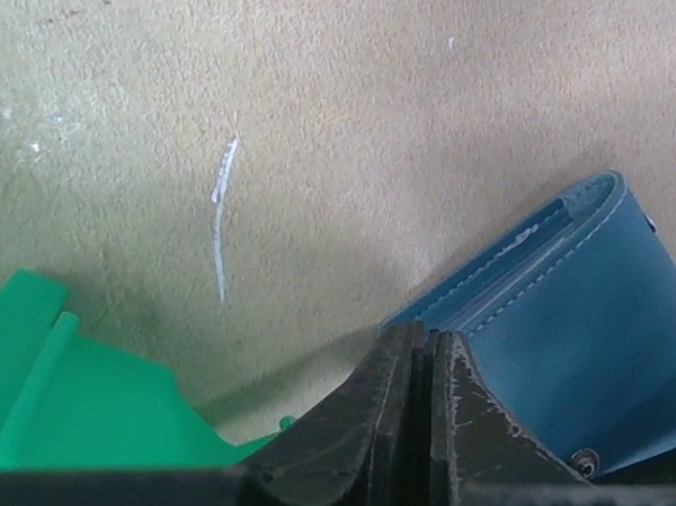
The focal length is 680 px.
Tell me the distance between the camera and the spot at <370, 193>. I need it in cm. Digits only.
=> 15.8
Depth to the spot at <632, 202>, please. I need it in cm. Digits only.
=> 15.4
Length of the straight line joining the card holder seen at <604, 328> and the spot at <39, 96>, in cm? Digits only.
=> 13.2
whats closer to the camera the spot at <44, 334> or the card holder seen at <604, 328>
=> spot at <44, 334>
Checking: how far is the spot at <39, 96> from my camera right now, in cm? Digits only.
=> 14.2
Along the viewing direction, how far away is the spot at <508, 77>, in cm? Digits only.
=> 15.6
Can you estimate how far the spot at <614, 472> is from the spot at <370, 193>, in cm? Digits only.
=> 8.9
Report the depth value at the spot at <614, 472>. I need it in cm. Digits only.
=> 15.6
